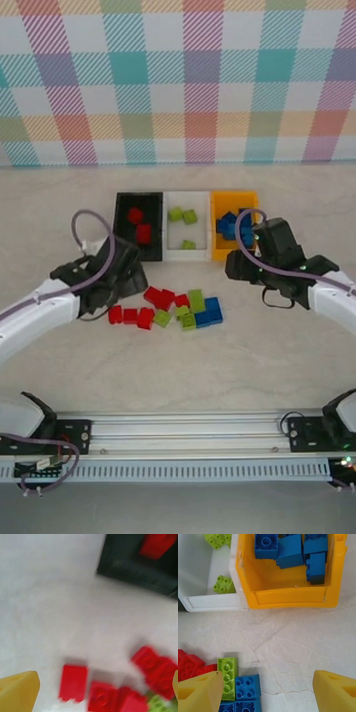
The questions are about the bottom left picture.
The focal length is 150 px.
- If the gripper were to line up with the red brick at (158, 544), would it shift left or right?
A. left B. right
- B. right
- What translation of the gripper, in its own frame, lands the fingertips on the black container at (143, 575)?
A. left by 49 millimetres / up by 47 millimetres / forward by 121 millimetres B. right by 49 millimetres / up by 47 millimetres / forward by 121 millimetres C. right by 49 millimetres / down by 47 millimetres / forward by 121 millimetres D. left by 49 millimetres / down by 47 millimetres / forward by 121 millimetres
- B. right by 49 millimetres / up by 47 millimetres / forward by 121 millimetres
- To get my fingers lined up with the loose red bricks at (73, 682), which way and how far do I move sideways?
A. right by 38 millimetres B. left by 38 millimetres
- B. left by 38 millimetres
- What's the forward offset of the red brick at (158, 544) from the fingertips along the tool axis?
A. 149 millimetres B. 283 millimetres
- A. 149 millimetres
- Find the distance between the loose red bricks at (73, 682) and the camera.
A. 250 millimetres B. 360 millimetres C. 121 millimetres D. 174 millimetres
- D. 174 millimetres
